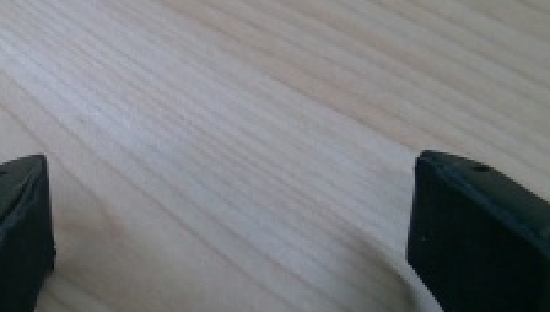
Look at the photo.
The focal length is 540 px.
**Question:** Would you say point 94,246 sits under 9 inches away from the camera? True or false?
**Answer:** true

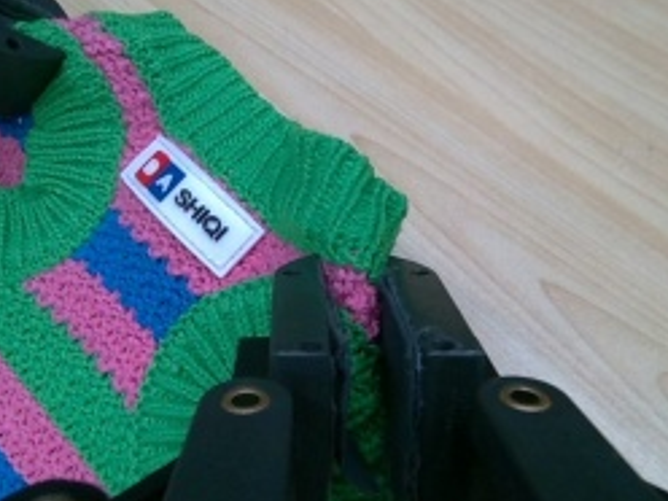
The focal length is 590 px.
**Question:** Would you say point 553,421 sits under 4 inches away from the camera? True or false?
**Answer:** true

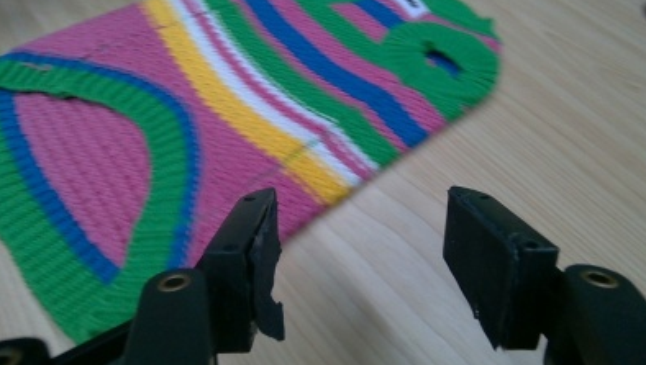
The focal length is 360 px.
**Question:** Would you say point 33,113 sits under 3 inches away from the camera? True or false?
**Answer:** false

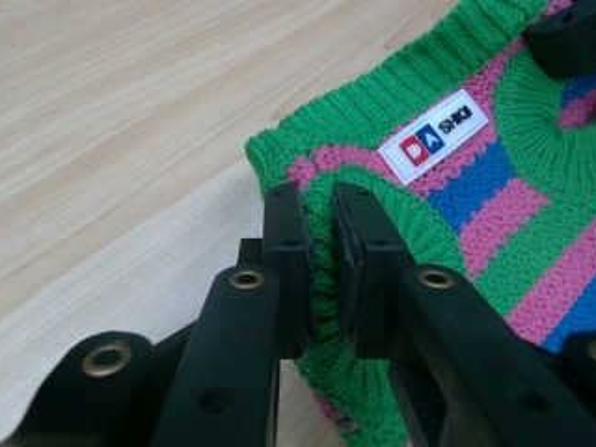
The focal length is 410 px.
**Question:** Would you say point 64,79 sits under 11 inches away from the camera? True or false?
**Answer:** true

